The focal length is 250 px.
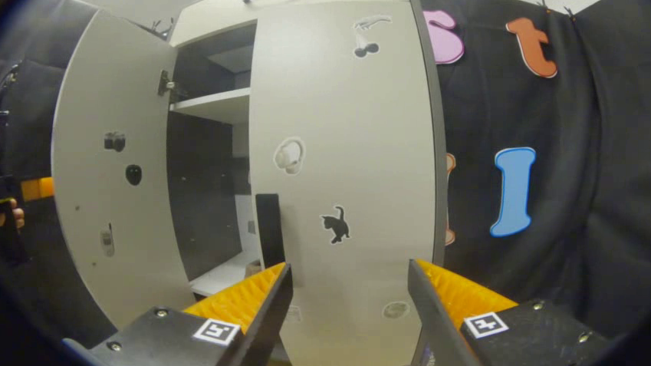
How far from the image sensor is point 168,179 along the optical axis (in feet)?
1.50

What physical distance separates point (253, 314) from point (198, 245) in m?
0.54

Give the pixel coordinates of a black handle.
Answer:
[269,231]

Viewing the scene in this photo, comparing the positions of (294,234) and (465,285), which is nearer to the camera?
(465,285)

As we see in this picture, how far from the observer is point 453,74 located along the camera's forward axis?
0.57 meters

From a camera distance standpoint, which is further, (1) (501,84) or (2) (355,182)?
(1) (501,84)

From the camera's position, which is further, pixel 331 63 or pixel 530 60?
pixel 530 60

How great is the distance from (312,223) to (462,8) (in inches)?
34.62

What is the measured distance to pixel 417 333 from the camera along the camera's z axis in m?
0.35

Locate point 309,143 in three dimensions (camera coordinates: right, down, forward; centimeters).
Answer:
(-2.3, -6.2, 34.3)

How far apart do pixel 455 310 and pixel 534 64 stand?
0.88m

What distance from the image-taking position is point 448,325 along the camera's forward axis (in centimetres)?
7.8

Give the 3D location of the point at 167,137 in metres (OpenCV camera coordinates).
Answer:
(-0.343, -0.101, 0.448)

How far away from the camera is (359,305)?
363 millimetres

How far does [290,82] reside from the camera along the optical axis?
0.34 meters

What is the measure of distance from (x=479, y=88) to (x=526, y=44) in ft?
1.01

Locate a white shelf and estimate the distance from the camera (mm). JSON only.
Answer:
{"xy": [213, 106], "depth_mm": 458}

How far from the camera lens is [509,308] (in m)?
0.07

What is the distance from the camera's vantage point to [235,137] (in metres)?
0.70
